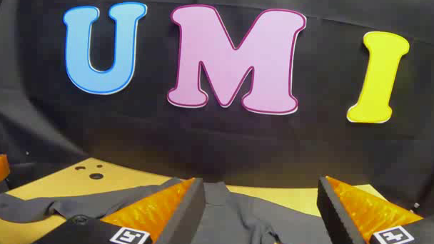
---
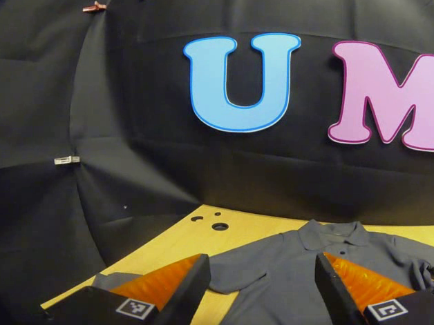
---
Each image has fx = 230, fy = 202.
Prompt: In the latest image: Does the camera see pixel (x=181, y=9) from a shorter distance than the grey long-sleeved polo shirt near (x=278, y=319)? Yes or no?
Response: no

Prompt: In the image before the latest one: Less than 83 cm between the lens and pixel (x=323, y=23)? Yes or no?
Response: yes

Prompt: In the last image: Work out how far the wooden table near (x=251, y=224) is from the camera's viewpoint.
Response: 65.4 cm

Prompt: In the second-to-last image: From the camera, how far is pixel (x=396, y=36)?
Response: 46.2 cm

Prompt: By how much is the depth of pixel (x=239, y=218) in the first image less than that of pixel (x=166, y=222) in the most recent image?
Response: 32.2 cm

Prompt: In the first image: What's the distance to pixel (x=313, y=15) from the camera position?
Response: 48.9 cm

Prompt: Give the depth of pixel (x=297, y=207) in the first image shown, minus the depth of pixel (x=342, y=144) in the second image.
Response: 9.5 cm

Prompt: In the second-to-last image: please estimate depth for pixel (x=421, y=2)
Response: 40.2 cm

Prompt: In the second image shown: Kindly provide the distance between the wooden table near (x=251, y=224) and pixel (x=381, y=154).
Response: 45.1 cm

